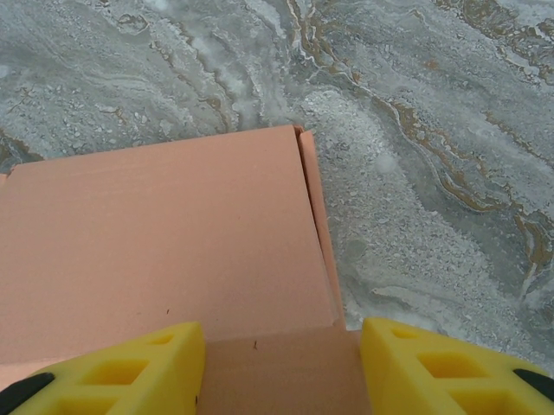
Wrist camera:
Q1. Answer this for the image: pixel (496, 278) closer to the camera than pixel (322, 234)?
A1. no

Q2. Give the 3D distance separating pixel (212, 142) and pixel (496, 278). Give it in centimeters. Roughly is fine.
A2. 17

Q3. What is the depth value of pixel (212, 142) in centimeters? Roughly is fine.
A3. 16

Q4. For this image, determine the depth of pixel (165, 227). Give it in centimeters. Roughly is fine.
A4. 13

